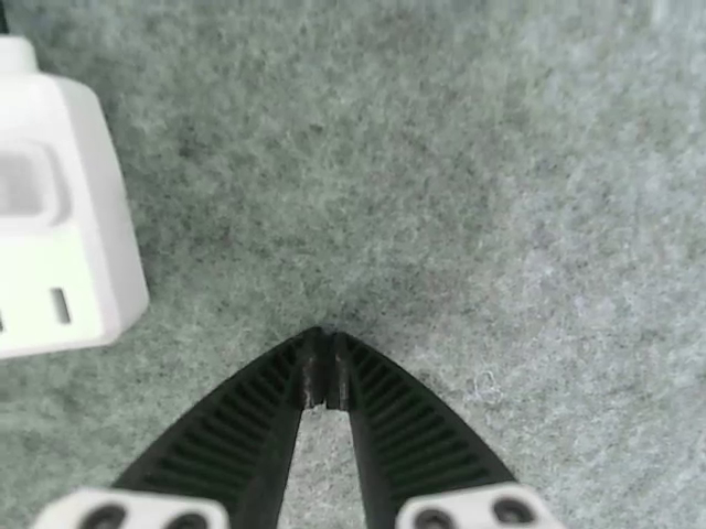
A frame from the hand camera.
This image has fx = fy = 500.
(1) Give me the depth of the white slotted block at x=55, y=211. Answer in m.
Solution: Approx. 0.10 meters
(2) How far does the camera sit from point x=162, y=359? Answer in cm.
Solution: Approx. 14 centimeters
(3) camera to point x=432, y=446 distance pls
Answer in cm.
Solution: Approx. 9 centimeters
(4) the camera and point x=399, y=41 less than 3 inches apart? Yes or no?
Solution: No
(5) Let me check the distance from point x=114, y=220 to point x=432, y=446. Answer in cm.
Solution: Approx. 9 centimeters
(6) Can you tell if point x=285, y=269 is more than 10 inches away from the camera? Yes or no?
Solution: No
